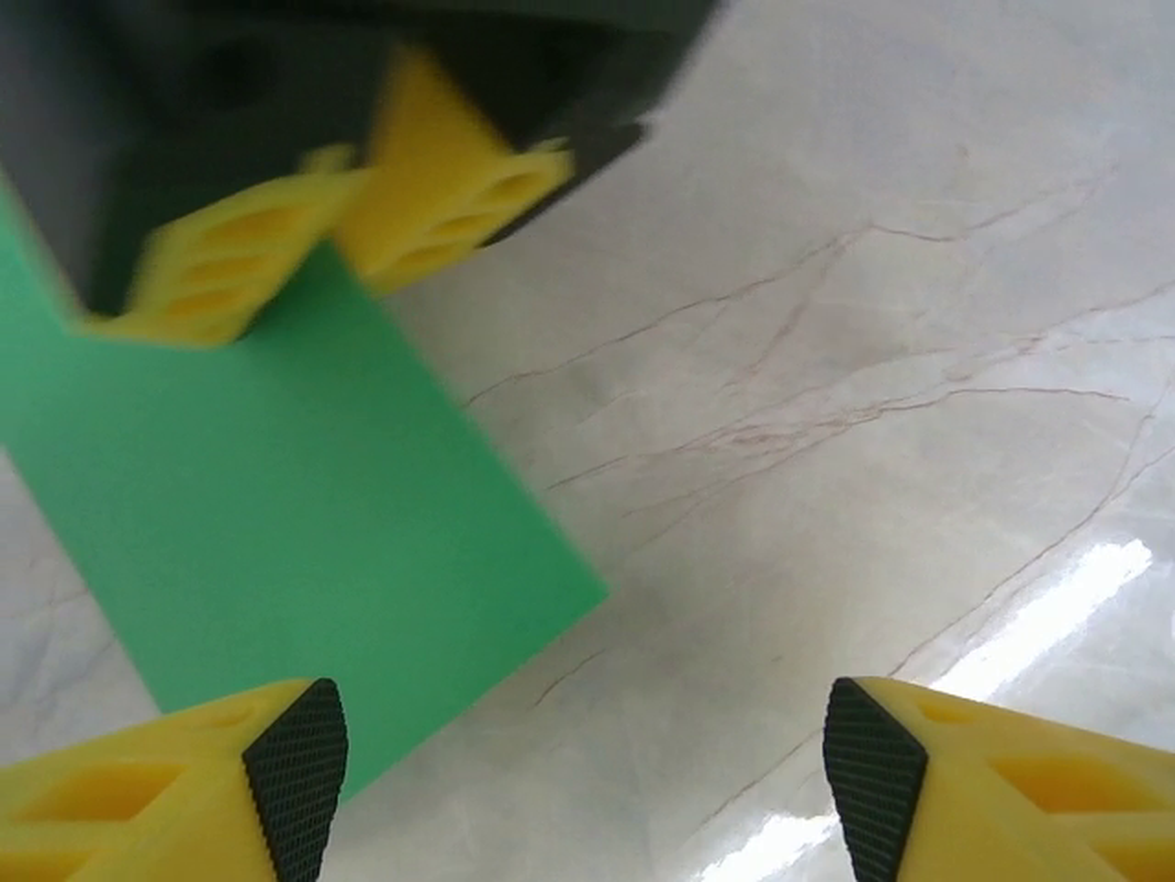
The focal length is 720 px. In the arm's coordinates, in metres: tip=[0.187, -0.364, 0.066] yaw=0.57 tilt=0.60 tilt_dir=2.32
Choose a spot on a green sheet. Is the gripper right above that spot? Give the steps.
Green sheet: at (276, 506)
Spot straight below the gripper: (612, 654)
Error right in the image: about -0.055 m
Error up in the image: about 0.028 m
Image right, in the arm's axes = (cos(yaw), sin(yaw)) = (cos(0.57), sin(0.57)) = (0.842, 0.540)
Image up, in the arm's axes = (-sin(yaw), cos(yaw)) = (-0.540, 0.842)
Move = error right * image right + error up * image up = -0.055 * (0.842, 0.540) + 0.028 * (-0.540, 0.842) = (-0.061, -0.006) m
Goal = tip + move = (0.187, -0.364) + (-0.061, -0.006) = (0.126, -0.370) m
Length of the move = sqrt((-0.061)^2 + (-0.006)^2) = 0.061 m
Lined up (within 0.02 m)? 0.061 >= 0.02, so no
